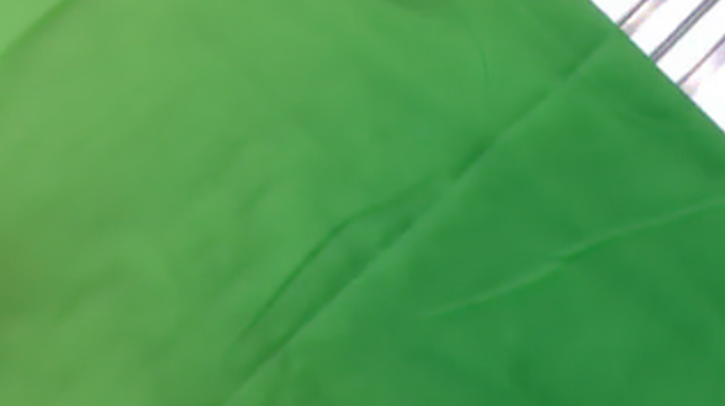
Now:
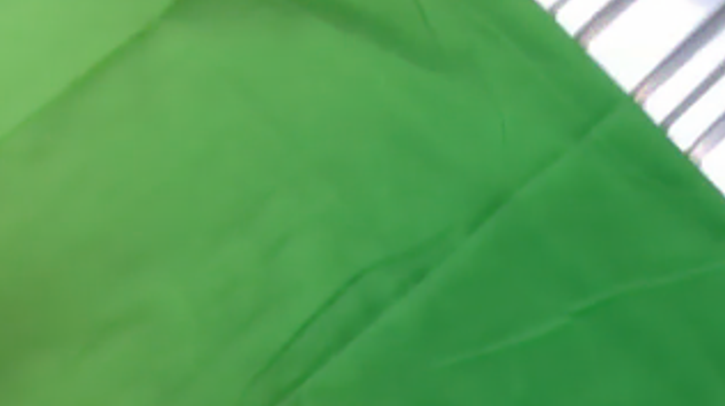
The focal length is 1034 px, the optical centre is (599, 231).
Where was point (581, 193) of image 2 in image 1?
[570, 133]
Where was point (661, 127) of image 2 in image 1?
[653, 58]
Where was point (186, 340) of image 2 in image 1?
[167, 300]
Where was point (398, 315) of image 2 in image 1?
[384, 266]
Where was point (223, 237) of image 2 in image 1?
[198, 191]
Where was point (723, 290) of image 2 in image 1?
[720, 229]
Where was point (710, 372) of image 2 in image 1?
[707, 314]
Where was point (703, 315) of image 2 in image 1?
[699, 256]
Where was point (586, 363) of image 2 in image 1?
[580, 309]
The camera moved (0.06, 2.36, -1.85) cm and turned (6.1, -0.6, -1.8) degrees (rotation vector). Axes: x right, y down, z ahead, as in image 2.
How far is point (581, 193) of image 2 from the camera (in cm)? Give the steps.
Same point in image 1: (570, 133)
Lens distortion: small
With the camera's turn undone = (570, 133) rotated by (-6.1, 0.6, 1.8) degrees = (582, 243)
Disparity in y = 243 − 193 = 50 px
Pixels from centre = 243 − 231 = 12 px
Depth = (focal length × move down − pixels from centre × move ahead) / disparity = (1034 × 2.36 − 12 × (-1.85)) / 50 = (2440.24 − (-22.2)) / 50 = 2462.44 / 50 = 49.2 cm
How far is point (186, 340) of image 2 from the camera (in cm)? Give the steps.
Same point in image 1: (167, 300)
Lens distortion: small
With the camera's turn undone = (167, 300) rotated by (-6.1, 0.6, 1.8) degrees = (171, 398)
Disparity in y = 398 − 340 = 58 px
Pixels from centre = 398 − 231 = 167 px
Depth = (focal length × move down − pixels from centre × move ahead) / disparity = (1034 × 2.36 − 167 × (-1.85)) / 58 = (2440.24 − (-308.95)) / 58 = 2749.19 / 58 = 47.4 cm
